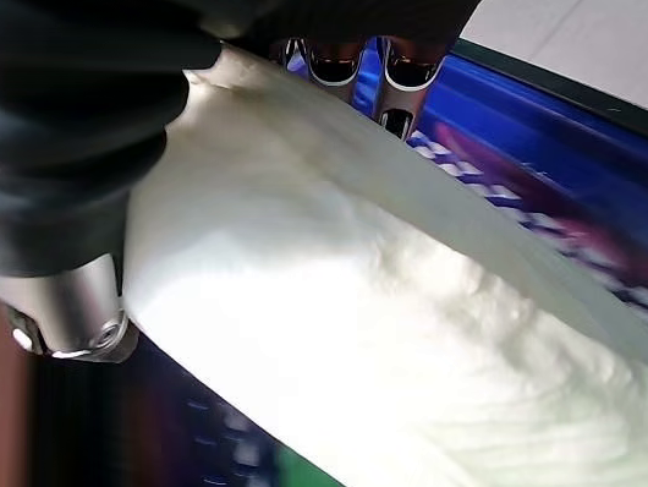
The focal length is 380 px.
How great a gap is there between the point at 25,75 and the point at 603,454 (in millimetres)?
128

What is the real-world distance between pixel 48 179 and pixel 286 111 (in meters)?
0.050

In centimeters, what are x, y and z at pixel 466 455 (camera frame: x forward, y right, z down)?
(9.2, 3.3, 5.0)

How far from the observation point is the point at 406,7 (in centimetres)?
7.6

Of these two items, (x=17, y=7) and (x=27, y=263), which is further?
(x=27, y=263)

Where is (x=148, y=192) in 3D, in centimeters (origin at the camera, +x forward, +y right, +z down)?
(8.4, -3.9, -1.1)

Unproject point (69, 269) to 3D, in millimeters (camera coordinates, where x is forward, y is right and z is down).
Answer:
(70, -48, 5)

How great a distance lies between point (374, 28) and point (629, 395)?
9.4 cm

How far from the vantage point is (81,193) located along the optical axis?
0.205ft

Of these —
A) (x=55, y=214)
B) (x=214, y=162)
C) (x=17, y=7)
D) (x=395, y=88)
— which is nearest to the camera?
(x=17, y=7)

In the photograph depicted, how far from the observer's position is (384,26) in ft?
0.267

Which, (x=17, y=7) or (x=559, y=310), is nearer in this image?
(x=17, y=7)

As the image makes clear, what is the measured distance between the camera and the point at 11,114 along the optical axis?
0.048m

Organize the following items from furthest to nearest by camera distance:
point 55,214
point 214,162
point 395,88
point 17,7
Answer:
point 395,88, point 214,162, point 55,214, point 17,7

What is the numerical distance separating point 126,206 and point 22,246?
1.9cm

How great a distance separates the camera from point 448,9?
0.267 feet

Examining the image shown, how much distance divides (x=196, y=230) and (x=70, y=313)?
0.030 meters

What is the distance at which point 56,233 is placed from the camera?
0.065 meters

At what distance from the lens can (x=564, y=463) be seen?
3.55 inches

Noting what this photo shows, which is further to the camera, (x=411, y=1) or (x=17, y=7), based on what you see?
(x=411, y=1)

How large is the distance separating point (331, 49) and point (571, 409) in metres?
0.105

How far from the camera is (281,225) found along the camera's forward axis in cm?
8.0

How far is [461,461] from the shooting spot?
0.092 meters
